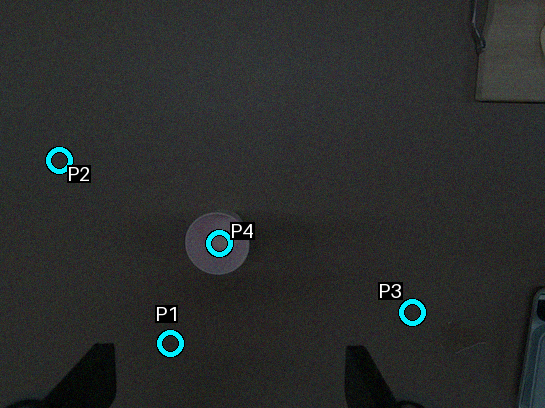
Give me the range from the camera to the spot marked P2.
0.521 m
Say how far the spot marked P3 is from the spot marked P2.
0.543 m
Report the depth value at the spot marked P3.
0.574 m
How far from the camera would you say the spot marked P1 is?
0.569 m
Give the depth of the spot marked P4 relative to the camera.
0.542 m
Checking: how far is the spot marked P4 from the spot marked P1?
0.171 m
